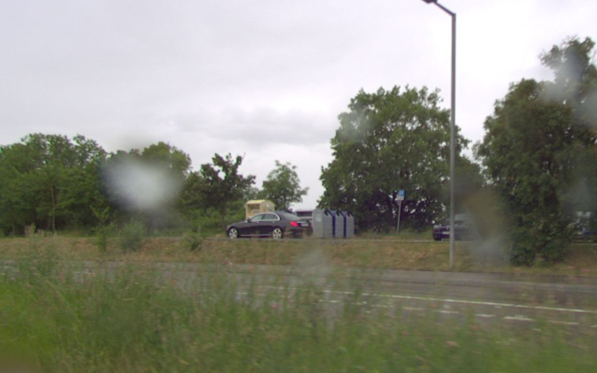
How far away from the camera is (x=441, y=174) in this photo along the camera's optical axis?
35648 mm

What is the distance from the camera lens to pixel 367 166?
35925 mm

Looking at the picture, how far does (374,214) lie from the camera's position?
127 feet

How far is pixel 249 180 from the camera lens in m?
36.0

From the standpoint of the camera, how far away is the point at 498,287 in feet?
11.9

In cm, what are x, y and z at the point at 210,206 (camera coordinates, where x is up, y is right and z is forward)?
(-124, -520, 3593)

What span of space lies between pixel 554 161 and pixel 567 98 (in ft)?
6.54

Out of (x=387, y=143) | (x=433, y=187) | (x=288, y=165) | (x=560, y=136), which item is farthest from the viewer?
(x=288, y=165)

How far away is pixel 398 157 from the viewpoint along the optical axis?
3520cm

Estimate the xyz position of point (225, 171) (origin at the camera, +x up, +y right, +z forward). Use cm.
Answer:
(89, -441, 3689)

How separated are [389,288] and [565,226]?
14279mm

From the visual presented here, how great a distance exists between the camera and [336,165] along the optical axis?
1613 inches

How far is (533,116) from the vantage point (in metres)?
16.0

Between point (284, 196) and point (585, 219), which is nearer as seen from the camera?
point (585, 219)

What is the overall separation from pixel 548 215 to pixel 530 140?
7.90 ft

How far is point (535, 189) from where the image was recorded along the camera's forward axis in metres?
16.3

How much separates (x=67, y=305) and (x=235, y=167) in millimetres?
28993

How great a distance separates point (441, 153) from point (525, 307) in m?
32.7

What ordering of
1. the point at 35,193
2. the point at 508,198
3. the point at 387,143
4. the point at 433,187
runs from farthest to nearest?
1. the point at 35,193
2. the point at 387,143
3. the point at 433,187
4. the point at 508,198

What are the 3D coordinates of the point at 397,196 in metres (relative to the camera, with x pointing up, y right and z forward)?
(-0.64, 6.73, 38.25)

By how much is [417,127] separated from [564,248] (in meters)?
21.3

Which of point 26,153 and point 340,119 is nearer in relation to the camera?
point 340,119

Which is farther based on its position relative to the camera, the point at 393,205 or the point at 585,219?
the point at 393,205
